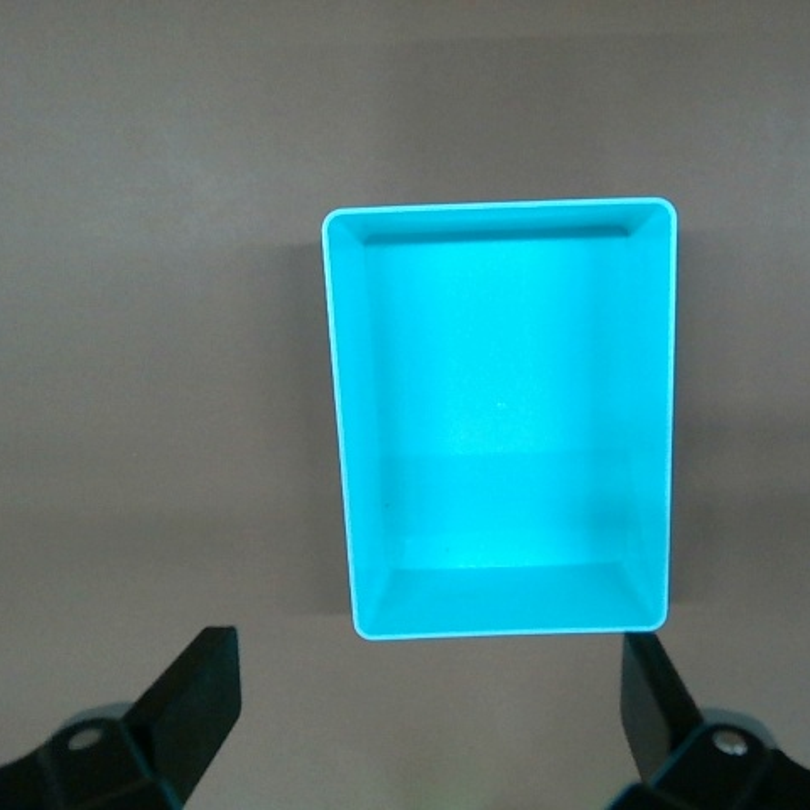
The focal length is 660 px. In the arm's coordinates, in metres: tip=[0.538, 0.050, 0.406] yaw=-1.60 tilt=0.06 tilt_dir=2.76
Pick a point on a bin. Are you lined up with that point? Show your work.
Bin: at (502, 422)
Spot straight below the gripper: (472, 397)
Error right in the image ≈ 0.025 m
Error up in the image ≈ -0.023 m
Image right, in the arm's axes = (cos(yaw), sin(yaw)) = (cos(-1.60), sin(-1.60)) = (-0.029, -1.000)
Image up, in the arm's axes = (-sin(yaw), cos(yaw)) = (1.000, -0.029)
Move = error right * image right + error up * image up = 0.025 * (-0.029, -1.000) + (-0.023) * (1.000, -0.029) = (-0.024, -0.024) m
Goal = tip + move = (0.538, 0.050) + (-0.024, -0.024) = (0.514, 0.026) m
Length of the move = sqrt((-0.024)^2 + (-0.024)^2) = 0.034 m
Lined up (within 0.02 m)? 0.034 >= 0.02, so no
